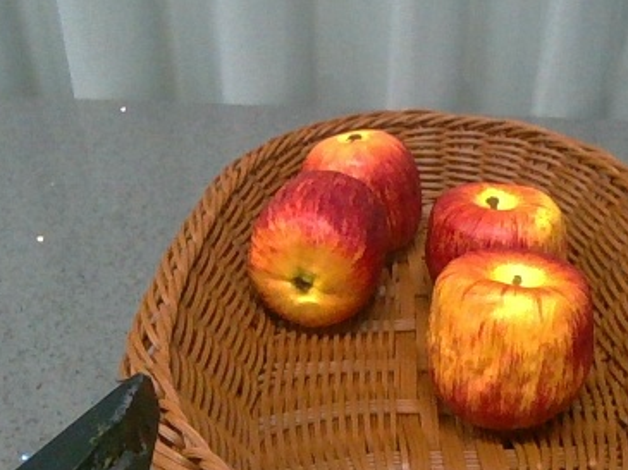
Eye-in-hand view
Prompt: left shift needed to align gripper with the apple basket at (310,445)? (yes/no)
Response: yes

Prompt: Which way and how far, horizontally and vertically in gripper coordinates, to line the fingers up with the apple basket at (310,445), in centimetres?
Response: left: 3.4 cm; down: 14.0 cm

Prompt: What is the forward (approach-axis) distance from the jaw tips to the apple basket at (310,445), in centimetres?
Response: approx. 12.1 cm

